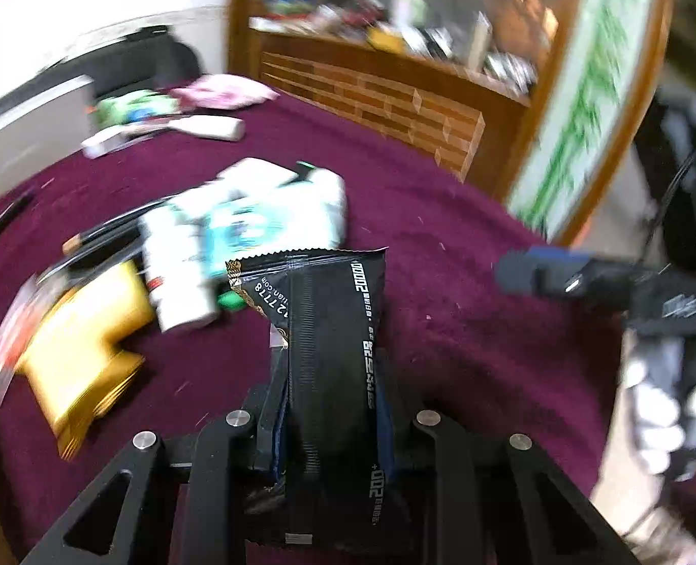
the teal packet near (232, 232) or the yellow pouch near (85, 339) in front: yellow pouch
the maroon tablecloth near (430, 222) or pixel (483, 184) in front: maroon tablecloth near (430, 222)
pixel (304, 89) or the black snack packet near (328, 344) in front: black snack packet near (328, 344)
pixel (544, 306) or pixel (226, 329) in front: pixel (226, 329)
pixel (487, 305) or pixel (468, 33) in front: pixel (487, 305)
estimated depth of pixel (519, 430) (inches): 6.9
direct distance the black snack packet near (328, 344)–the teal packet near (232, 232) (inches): 5.7
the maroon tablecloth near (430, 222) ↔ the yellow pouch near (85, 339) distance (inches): 12.5
